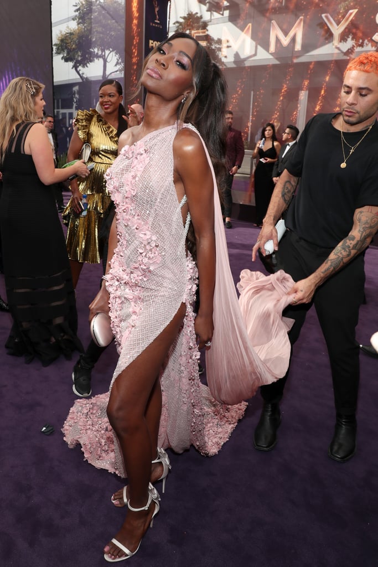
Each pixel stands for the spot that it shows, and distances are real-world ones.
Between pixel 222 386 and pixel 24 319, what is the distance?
1766 mm

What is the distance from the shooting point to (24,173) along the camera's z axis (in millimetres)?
3133

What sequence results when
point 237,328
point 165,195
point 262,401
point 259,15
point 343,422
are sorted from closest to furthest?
point 165,195
point 237,328
point 343,422
point 262,401
point 259,15

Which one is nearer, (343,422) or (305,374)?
(343,422)

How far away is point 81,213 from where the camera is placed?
3619mm

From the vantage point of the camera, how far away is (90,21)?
12188 millimetres

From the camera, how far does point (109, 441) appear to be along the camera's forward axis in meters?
2.36

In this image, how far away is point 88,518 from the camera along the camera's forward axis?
2.02 meters

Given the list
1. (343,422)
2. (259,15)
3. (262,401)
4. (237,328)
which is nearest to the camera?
(237,328)

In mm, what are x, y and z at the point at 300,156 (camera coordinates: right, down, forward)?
(559, -638, 2406)

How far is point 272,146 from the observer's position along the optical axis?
884 centimetres

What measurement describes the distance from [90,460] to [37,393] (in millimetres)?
802

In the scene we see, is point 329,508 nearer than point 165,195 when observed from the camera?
No

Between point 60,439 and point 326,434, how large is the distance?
1473 mm

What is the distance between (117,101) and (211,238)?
2176 millimetres

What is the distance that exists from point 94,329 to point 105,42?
12.2 meters

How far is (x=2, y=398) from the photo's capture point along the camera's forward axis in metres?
2.90

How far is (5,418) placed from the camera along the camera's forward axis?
2697 millimetres

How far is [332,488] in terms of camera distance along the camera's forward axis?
2295mm

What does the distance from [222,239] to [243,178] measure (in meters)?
9.22

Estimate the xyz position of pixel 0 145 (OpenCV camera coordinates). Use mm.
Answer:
(-1239, -906, 3145)

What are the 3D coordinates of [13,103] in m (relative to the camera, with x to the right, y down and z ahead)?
(-1.13, -1.16, 3.09)

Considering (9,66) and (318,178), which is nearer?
(318,178)
